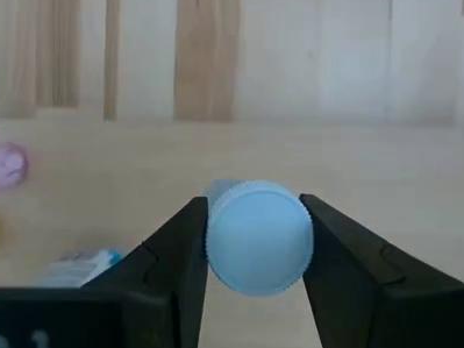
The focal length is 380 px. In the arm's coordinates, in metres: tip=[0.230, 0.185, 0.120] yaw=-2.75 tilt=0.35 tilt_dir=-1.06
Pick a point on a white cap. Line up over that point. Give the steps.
White cap: at (258, 236)
Where the gripper would land: (252, 214)
Gap right in the picture: about 0.000 m
Gap up in the picture: about -0.001 m
Picture right, in the arm's axes = (cos(yaw), sin(yaw)) = (cos(-2.75), sin(-2.75)) = (-0.924, -0.382)
Picture up, in the arm's axes = (-sin(yaw), cos(yaw)) = (0.382, -0.924)
Move = gap right * picture right + gap up * picture up = 0.000 * (-0.924, -0.382) + (-0.001) * (0.382, -0.924) = (0.000, 0.001) m
New position = tip + move = (0.230, 0.185) + (0.000, 0.001) = (0.230, 0.186) m
Distance to move = sqrt(0.000^2 + 0.001^2) = 0.001 m
Lined up before the move (within 0.02 m)? 0.001 < 0.02, so yes
